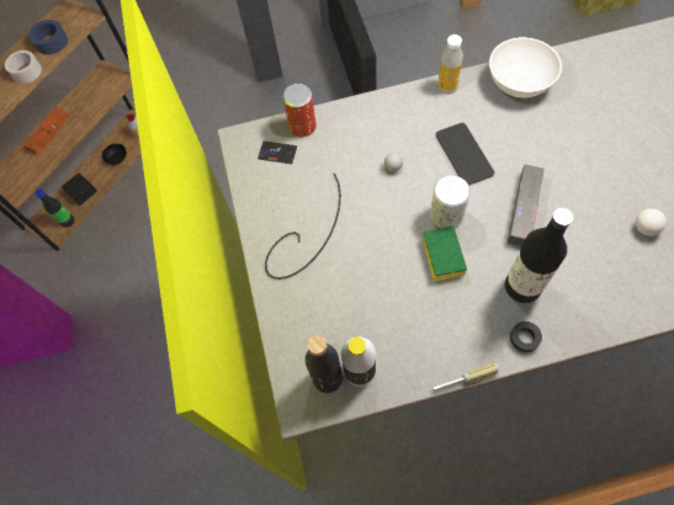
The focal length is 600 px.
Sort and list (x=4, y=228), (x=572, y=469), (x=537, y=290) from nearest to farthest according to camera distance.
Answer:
(x=537, y=290)
(x=572, y=469)
(x=4, y=228)

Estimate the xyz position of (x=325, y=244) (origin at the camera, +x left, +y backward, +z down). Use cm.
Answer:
(2.4, -131.1, -1.8)

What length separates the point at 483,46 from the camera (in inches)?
107.87

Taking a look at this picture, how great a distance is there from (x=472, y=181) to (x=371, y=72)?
1.14 metres

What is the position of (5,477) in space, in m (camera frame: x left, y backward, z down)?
(1.127, -2.064, 0.764)

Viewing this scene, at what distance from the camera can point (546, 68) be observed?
4.755ft

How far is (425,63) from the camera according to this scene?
2.72 meters

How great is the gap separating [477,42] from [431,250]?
6.019 ft

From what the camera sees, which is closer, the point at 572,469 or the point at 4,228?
the point at 572,469

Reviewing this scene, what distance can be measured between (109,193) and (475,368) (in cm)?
188.7

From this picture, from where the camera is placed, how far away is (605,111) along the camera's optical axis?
1.42m

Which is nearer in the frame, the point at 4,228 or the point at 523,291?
the point at 523,291

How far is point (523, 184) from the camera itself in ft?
4.29

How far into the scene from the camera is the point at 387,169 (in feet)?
4.49

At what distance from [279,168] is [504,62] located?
614 mm

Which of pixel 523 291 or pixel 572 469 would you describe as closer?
pixel 523 291

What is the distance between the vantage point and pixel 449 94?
1.47 meters

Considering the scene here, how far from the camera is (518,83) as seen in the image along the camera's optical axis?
1.46m

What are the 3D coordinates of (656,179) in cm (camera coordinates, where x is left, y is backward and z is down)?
(-70.7, -133.2, -16.2)

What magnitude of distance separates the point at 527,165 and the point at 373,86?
121.8 centimetres

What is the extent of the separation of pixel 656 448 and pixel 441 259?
1.26 meters

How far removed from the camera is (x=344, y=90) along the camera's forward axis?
268.1 centimetres

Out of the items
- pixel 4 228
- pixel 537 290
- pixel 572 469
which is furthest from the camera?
pixel 4 228
